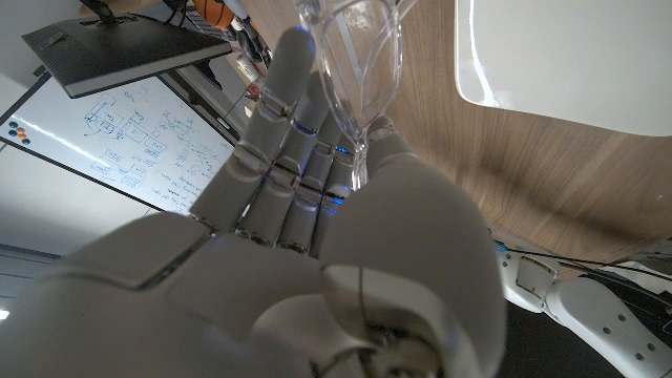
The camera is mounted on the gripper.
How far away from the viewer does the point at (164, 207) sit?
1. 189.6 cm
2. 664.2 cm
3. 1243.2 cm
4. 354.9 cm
1. 189.6 cm
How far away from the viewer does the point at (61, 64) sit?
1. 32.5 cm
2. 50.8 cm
2. 50.8 cm
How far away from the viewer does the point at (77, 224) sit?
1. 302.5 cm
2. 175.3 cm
2. 175.3 cm
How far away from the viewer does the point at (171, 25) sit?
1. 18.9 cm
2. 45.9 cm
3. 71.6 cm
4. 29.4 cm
3. 71.6 cm
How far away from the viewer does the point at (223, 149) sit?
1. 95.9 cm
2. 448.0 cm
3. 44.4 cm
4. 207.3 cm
4. 207.3 cm
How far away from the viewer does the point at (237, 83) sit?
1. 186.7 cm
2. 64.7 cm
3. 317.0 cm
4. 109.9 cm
1. 186.7 cm
